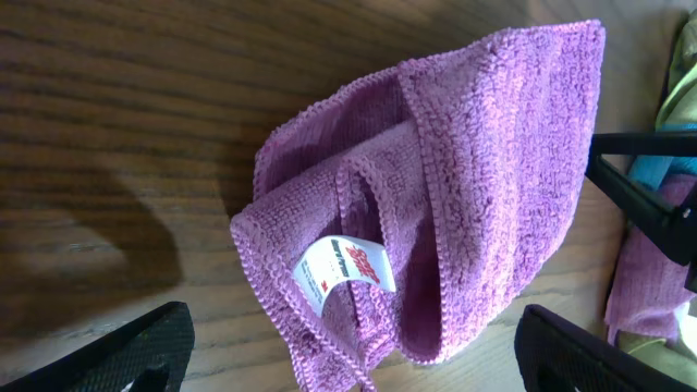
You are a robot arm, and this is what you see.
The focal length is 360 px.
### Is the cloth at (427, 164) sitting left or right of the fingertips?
Pretty sure it's right.

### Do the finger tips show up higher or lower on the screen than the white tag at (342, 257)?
In the photo, the finger tips appear lower than the white tag at (342, 257).

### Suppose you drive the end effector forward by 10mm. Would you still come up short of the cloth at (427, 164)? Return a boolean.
true

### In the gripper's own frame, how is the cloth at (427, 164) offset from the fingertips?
You'd move 2.3cm to the right, 3.5cm up and 2.6cm forward.

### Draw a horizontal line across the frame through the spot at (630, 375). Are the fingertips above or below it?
The fingertips appear above the spot at (630, 375) in the frame.

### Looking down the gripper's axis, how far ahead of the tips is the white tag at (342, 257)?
1.4cm in the pointing direction.

